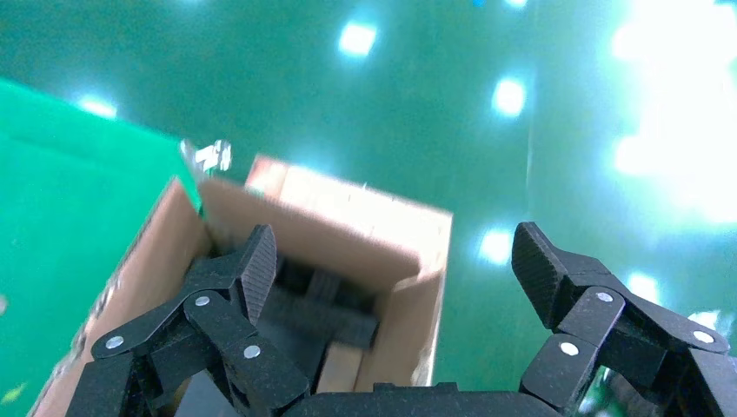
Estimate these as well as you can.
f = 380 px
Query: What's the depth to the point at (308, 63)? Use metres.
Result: About 0.520 m.
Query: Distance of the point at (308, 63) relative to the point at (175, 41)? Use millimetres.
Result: About 170 mm.
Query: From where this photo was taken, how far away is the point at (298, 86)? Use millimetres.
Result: About 507 mm.
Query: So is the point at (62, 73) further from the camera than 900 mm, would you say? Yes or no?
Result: No.
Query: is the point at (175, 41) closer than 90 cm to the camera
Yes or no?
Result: Yes.
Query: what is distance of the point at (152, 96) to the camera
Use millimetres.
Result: About 462 mm.
